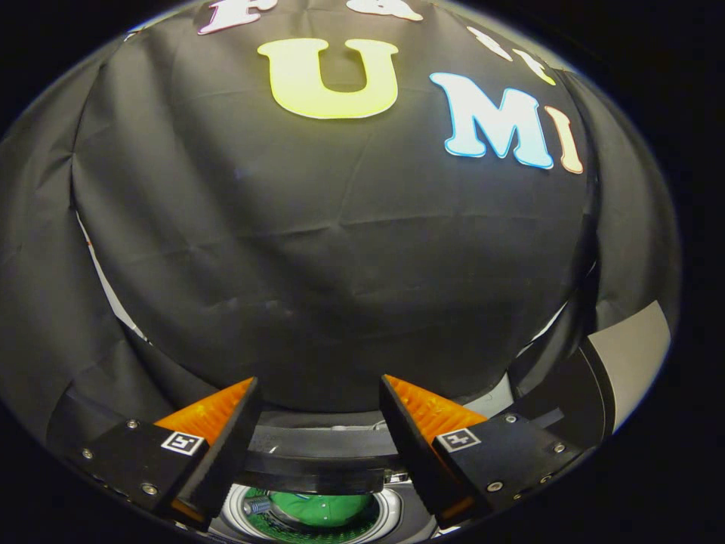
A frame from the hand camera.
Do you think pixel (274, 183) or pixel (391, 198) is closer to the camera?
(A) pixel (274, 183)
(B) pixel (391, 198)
A
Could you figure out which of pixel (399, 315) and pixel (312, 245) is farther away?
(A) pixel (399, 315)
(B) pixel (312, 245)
A
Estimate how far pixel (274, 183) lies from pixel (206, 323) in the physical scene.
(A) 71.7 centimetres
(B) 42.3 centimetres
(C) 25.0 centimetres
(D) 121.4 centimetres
B
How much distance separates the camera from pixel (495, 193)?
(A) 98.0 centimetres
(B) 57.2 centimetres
B
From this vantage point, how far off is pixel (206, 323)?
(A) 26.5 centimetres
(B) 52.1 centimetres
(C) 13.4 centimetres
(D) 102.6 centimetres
B
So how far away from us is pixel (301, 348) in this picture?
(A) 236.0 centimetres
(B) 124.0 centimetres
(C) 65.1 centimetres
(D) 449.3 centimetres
C
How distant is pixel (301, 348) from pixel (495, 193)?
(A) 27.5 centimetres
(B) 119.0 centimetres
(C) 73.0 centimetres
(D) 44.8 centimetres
C
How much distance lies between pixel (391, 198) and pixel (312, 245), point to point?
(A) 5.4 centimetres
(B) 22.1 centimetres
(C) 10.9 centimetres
B
